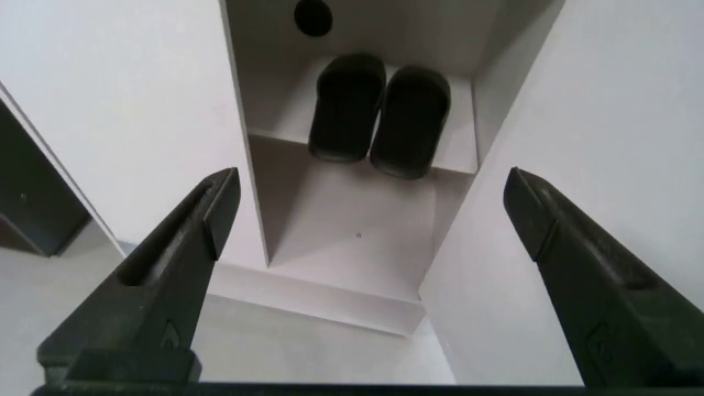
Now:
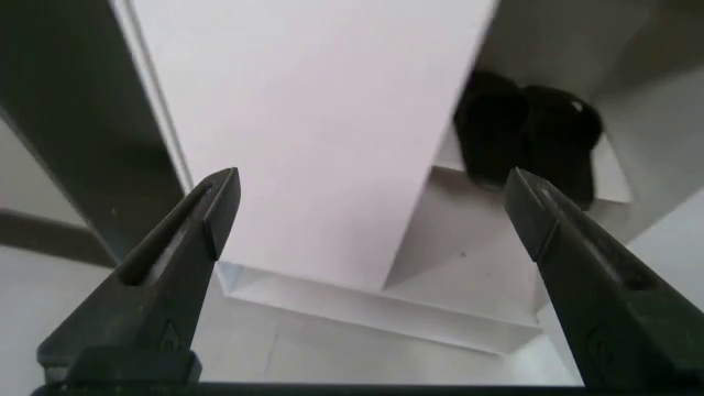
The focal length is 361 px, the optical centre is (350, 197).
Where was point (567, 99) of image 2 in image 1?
[428, 74]
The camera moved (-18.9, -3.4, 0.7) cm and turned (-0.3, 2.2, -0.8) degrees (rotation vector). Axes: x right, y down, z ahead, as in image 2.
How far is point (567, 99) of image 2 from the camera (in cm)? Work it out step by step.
Match in image 1: (428, 74)
Lens distortion: small
Without the rotation = (428, 74) rotated by (0.3, -2.2, 0.8) degrees = (415, 74)
Shift in x = 415 - 567 = -152 px
Pixels from centre = 415 - 350 = 65 px
Depth = (focal length × move right - pixels from centre × move ahead) / shift = (361 × (-18.9) - 65 × 0.7) / (-152) = (-6822.9 - 45.5) / (-152) = -6868.4 / (-152) = 45.2 cm
